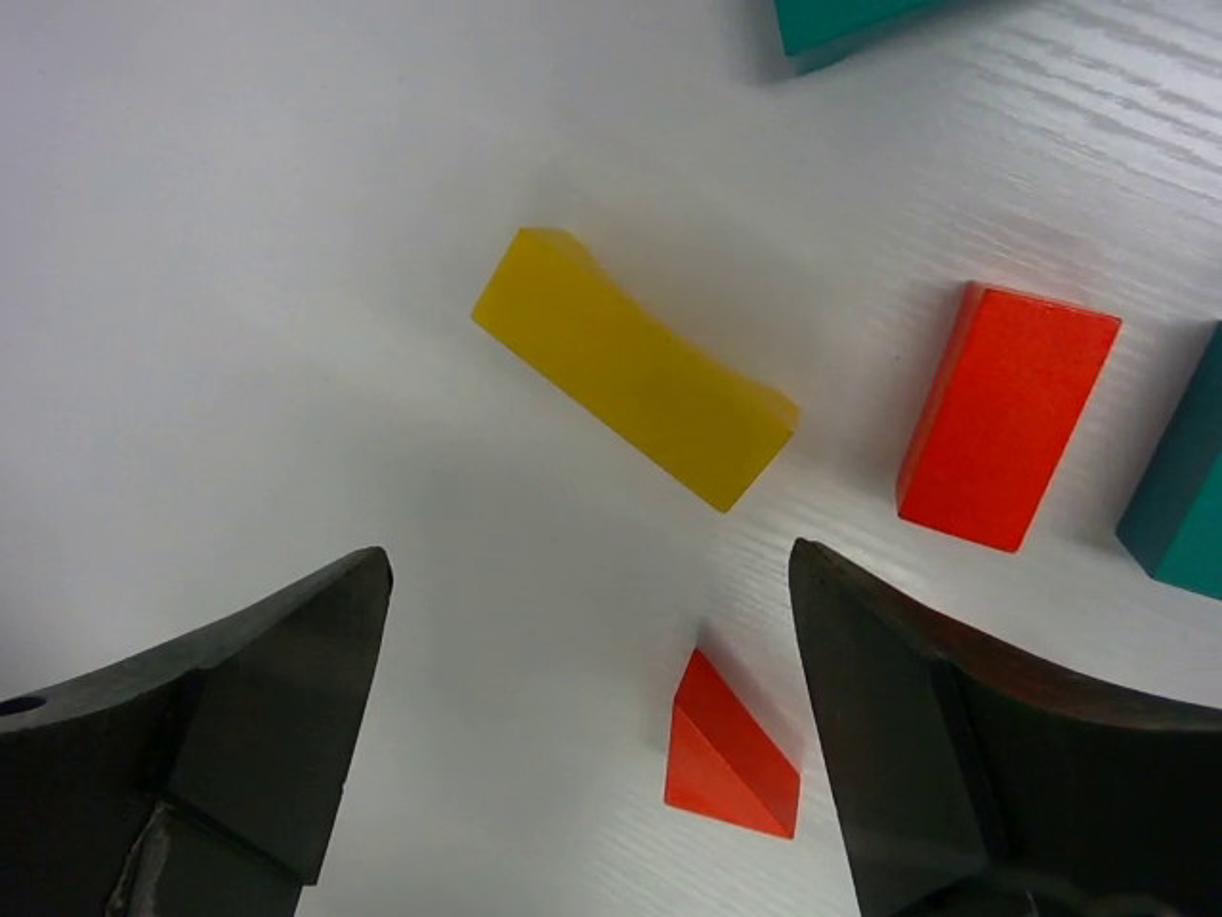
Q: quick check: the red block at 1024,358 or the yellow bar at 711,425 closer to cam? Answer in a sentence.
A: Of the red block at 1024,358 and the yellow bar at 711,425, the shallower in depth is the red block.
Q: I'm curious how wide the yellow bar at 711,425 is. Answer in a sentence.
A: The breadth of the yellow bar at 711,425 is about 2.5 cm.
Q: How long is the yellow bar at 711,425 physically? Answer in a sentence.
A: Based on the photo, the length of the yellow bar at 711,425 is estimated at 7.4 cm.
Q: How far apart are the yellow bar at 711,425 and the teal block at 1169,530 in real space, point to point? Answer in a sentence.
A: Going straight from the yellow bar at 711,425 to the teal block at 1169,530 covers 9.2 cm.
